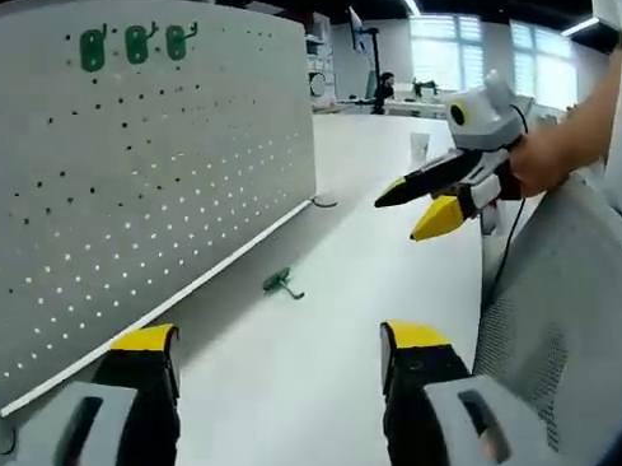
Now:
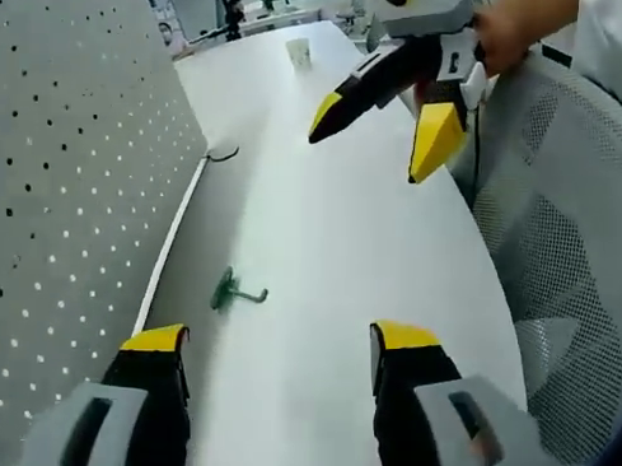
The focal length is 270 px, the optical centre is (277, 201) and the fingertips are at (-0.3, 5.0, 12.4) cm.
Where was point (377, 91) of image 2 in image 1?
[434, 184]
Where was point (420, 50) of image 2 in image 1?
[470, 164]
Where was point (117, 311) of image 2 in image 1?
[183, 268]
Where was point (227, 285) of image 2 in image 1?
[281, 279]
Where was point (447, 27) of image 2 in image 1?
[485, 146]
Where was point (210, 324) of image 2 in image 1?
[255, 297]
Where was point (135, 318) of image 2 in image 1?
[195, 279]
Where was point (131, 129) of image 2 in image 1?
[266, 152]
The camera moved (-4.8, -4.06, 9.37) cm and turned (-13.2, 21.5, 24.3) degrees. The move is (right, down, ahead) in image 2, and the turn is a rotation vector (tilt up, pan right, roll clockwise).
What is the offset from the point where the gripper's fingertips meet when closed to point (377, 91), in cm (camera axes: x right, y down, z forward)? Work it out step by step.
In image 1: (434, 184)
Lens distortion: too large to triangulate
Estimated depth ≈ 20.3 cm
Right of the camera ≈ 8.4 cm
Down from the camera ≈ -9.3 cm
Offset = (right, down, depth) - fingertips = (8.4, -9.3, 20.3) - (-0.3, 5.0, 12.4) = (8.7, -14.3, 7.9) cm
Is that point where the fingertips would close? no
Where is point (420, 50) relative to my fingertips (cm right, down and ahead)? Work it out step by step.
In image 1: (470, 164)
Lens distortion: too large to triangulate
Estimated depth ≈ 17.8 cm
Right of the camera ≈ 12.1 cm
Down from the camera ≈ -12.8 cm
Offset = (right, down, depth) - fingertips = (12.1, -12.8, 17.8) - (-0.3, 5.0, 12.4) = (12.4, -17.8, 5.4) cm
Is that point where the fingertips would close? no
